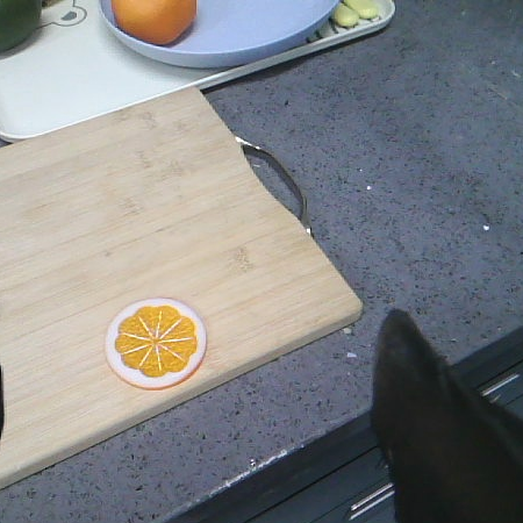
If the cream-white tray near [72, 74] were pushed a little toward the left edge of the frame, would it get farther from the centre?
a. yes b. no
a. yes
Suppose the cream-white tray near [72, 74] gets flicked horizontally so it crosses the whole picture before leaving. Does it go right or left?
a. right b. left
a. right
